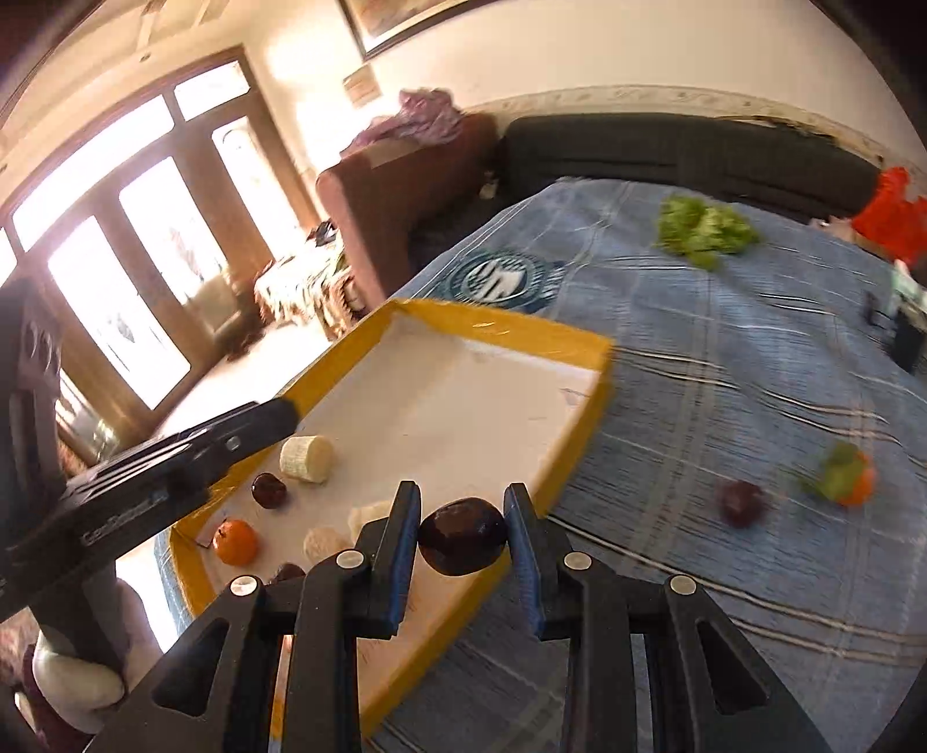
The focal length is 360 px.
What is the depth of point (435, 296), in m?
0.402
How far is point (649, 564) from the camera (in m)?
0.159
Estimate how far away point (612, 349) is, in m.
0.219
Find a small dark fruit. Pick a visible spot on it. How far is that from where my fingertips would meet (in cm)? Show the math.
Where the fingertips would meet: at (461, 497), depth ≈ 12.9 cm
Small dark fruit: at (464, 534), depth ≈ 10.3 cm
Ahead = object depth - fingertip depth = 10.3 - 12.9 = -2.6 cm
Right of the fingertips ≈ 0.1 cm
Down from the fingertips ≈ 0.5 cm
Total distance = √(ahead² + right² + down²) = √((-2.6)² + 0.1² + 0.5²) = 2.6 cm
